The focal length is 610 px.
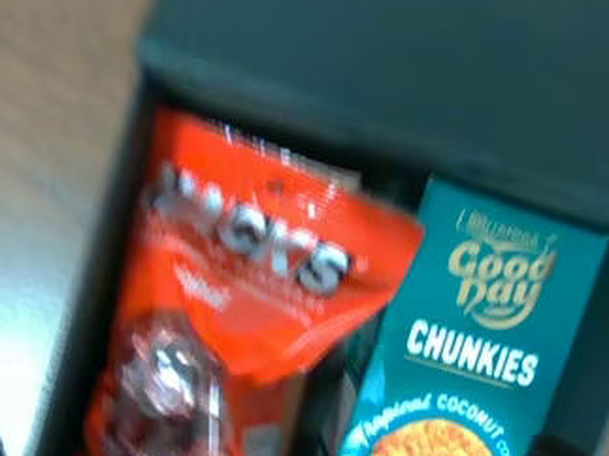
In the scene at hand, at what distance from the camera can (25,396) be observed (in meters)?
0.285

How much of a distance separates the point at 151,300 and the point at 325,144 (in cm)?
8.9

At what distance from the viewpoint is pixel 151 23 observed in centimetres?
20.6

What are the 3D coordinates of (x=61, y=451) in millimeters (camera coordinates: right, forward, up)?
(-94, 227, -86)

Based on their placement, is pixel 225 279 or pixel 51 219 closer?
pixel 225 279

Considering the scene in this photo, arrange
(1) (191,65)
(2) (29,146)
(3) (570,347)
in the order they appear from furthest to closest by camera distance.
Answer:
(2) (29,146)
(3) (570,347)
(1) (191,65)

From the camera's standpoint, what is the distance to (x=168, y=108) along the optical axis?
0.232 metres

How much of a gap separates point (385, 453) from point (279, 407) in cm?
4.7

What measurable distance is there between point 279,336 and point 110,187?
0.079 meters

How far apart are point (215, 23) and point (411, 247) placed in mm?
107

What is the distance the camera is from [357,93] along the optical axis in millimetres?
213

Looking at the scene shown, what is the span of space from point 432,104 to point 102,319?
148 millimetres

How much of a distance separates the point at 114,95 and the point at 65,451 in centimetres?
15.8

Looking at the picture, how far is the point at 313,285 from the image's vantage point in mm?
224

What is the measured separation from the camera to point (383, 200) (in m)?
0.246

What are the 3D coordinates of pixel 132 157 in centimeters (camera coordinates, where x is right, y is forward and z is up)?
(-6.2, 21.6, 2.5)

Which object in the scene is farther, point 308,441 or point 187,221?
point 308,441

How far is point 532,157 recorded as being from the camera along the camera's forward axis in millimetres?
217

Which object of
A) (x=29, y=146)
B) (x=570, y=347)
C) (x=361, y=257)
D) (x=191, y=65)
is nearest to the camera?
(x=191, y=65)

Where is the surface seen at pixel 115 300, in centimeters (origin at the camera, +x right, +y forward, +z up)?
(-7.6, 24.0, -2.9)

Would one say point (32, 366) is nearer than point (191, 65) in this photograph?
No

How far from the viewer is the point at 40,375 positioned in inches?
11.22

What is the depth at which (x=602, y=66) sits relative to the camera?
0.770 ft
